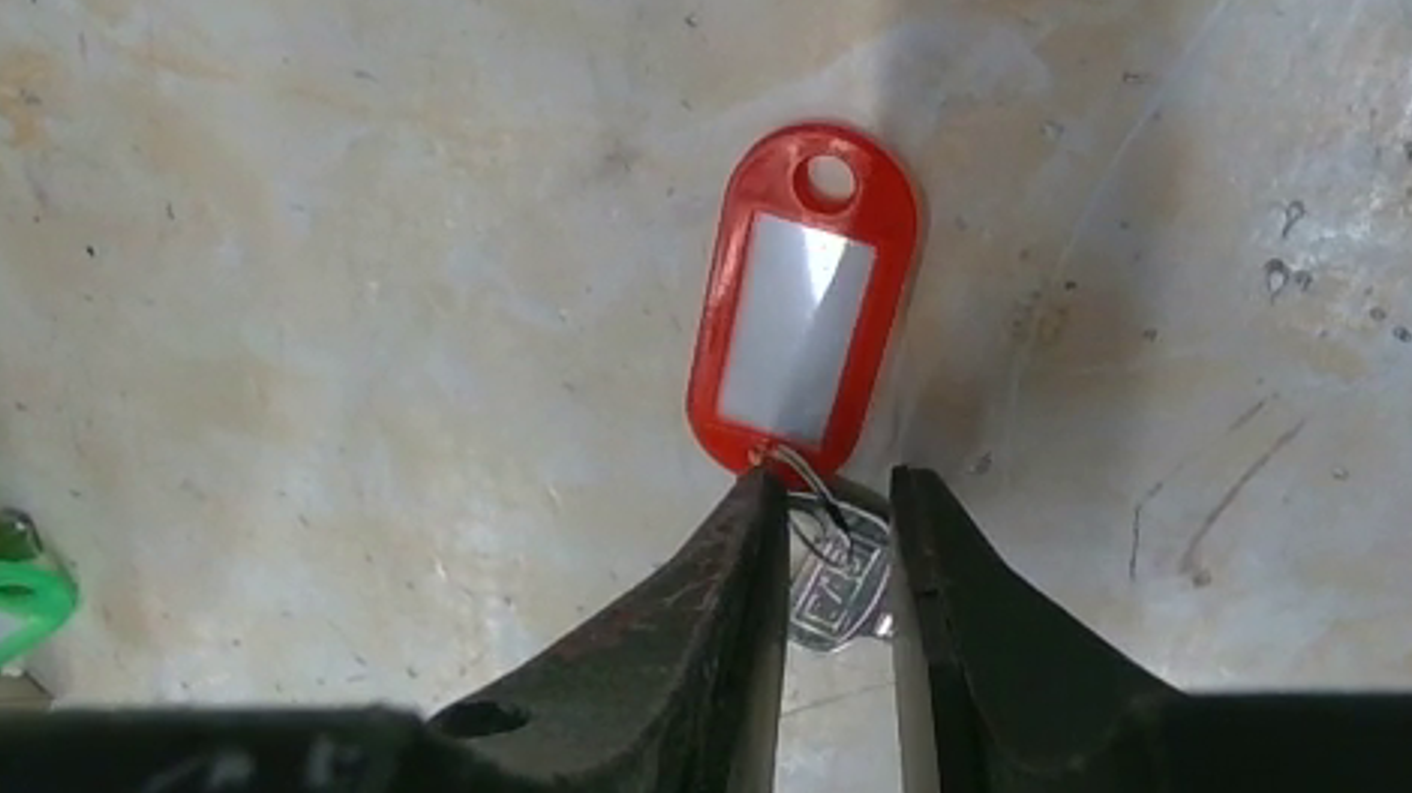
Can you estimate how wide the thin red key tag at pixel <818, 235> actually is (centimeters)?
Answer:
2.2 cm
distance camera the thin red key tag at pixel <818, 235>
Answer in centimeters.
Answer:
13.3 cm
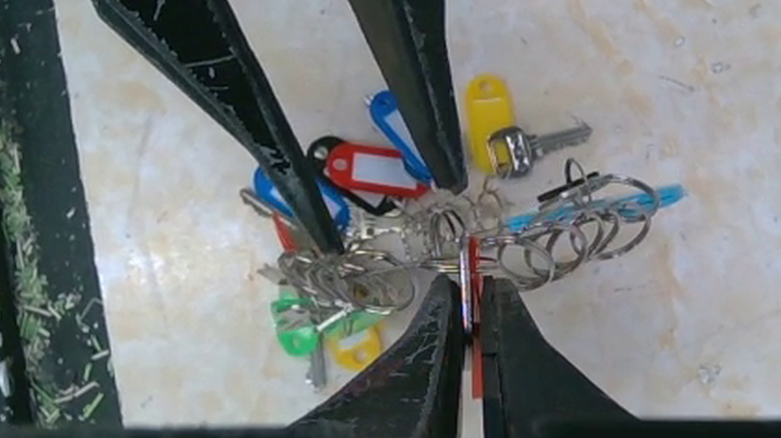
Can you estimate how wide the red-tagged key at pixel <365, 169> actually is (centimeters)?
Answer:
2.1 cm
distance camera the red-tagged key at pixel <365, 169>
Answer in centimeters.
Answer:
33.5 cm
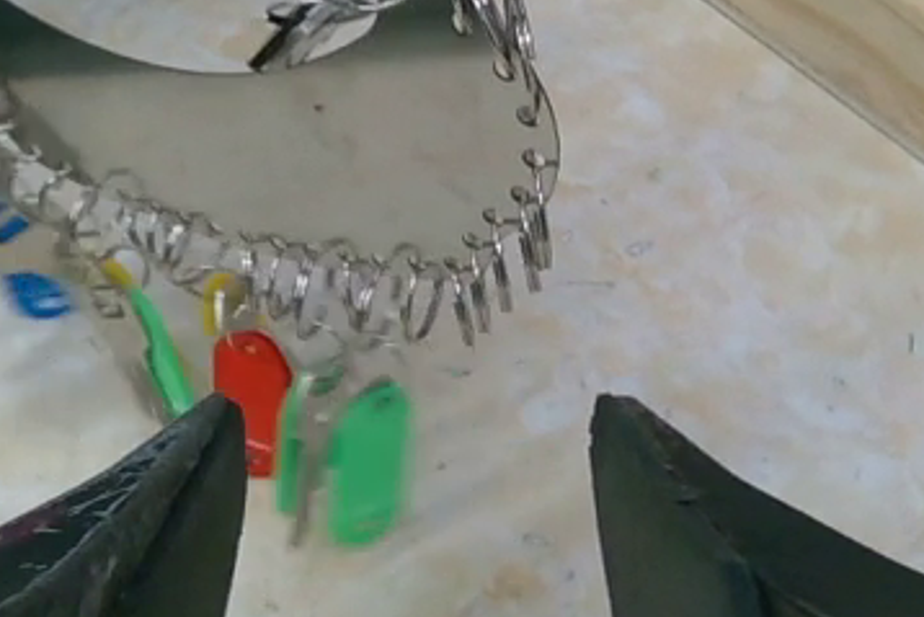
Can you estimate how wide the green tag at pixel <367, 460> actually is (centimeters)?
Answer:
2.1 cm
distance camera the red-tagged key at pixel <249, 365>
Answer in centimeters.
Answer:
26.1 cm
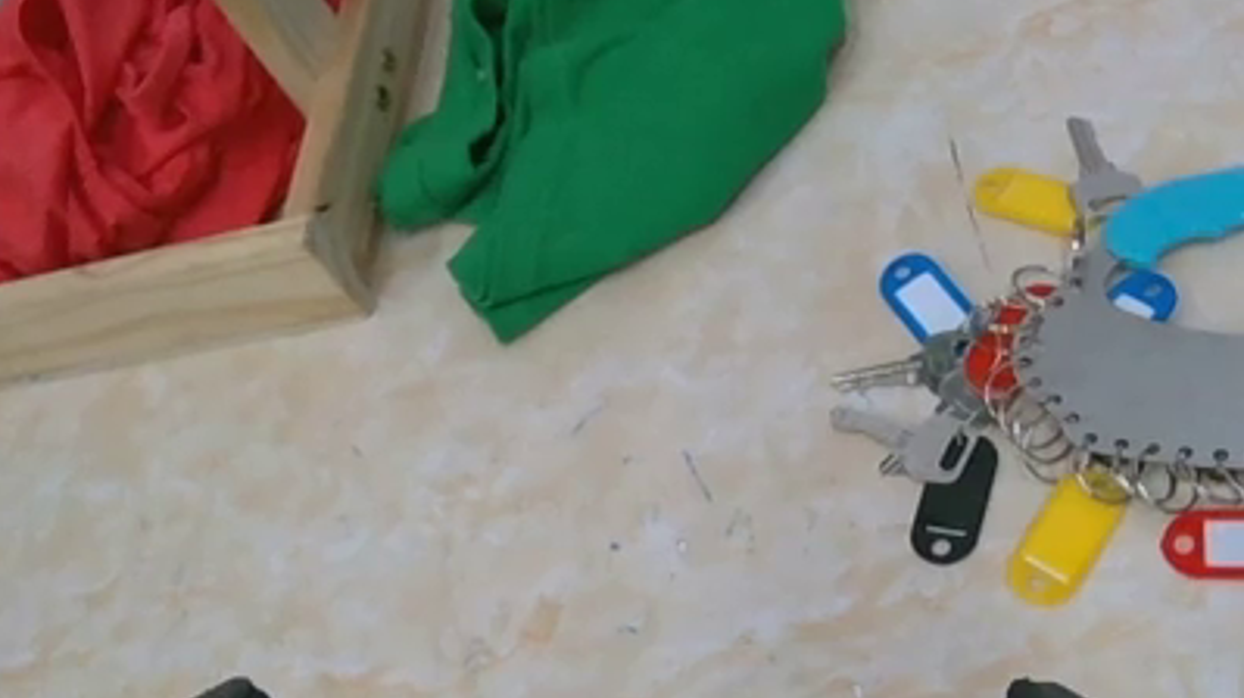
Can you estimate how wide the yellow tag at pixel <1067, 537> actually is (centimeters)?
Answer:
2.3 cm
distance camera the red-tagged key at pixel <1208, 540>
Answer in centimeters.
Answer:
36.8 cm
